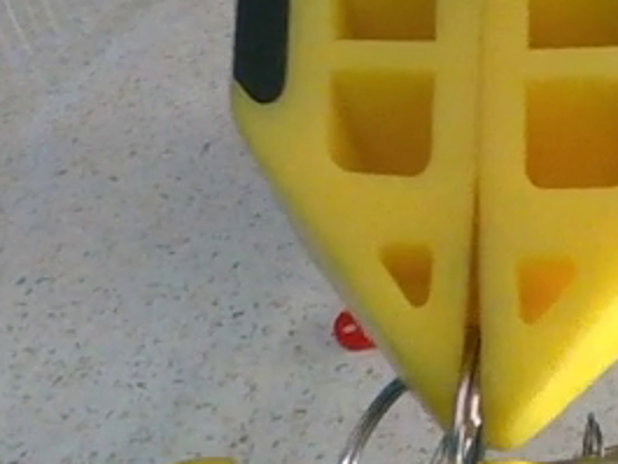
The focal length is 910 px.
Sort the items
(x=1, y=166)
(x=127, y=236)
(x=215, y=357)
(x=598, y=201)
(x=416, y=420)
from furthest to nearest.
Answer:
(x=1, y=166) → (x=127, y=236) → (x=215, y=357) → (x=416, y=420) → (x=598, y=201)

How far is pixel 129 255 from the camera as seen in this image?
395 millimetres

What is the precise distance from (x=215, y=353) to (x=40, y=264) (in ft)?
0.356

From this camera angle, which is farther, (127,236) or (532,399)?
(127,236)

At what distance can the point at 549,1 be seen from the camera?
0.086 m

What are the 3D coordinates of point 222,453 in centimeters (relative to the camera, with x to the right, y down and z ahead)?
(-2.8, 7.2, 30.5)

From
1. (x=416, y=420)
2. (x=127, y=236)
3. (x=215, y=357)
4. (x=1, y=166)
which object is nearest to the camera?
(x=416, y=420)

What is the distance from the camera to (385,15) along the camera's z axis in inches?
3.64

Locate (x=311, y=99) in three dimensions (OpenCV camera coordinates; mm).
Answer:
(0, -13, 89)

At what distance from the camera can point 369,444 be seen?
0.295 meters

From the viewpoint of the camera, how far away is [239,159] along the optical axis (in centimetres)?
43.3

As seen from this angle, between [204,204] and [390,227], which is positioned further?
[204,204]

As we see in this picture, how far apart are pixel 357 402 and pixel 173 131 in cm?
20.7

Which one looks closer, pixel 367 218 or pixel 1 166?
pixel 367 218

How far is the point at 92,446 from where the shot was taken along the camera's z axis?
12.59 inches

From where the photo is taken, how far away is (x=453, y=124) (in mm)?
85

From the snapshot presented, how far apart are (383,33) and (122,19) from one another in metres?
0.516

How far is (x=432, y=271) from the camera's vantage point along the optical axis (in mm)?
85

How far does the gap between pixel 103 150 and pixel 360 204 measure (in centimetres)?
39.4

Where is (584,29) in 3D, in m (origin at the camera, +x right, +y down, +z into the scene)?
(0.027, -0.020, 0.088)

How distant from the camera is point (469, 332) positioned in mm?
85

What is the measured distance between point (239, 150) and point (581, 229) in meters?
0.364
